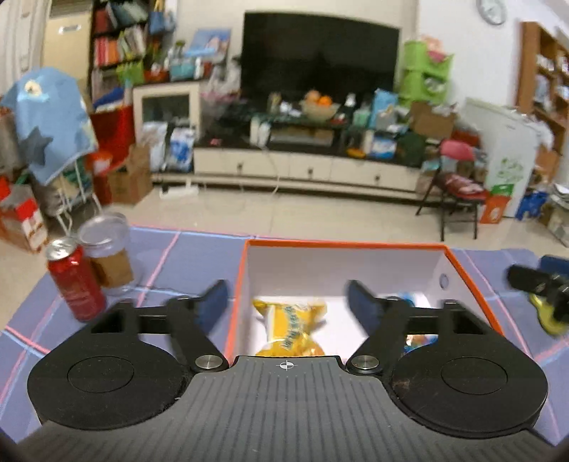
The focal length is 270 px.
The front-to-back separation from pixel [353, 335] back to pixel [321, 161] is 116 cm.
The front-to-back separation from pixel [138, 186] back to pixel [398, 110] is 29 cm.
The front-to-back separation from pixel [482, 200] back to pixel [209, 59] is 32 cm.
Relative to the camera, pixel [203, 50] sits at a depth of 157 cm.
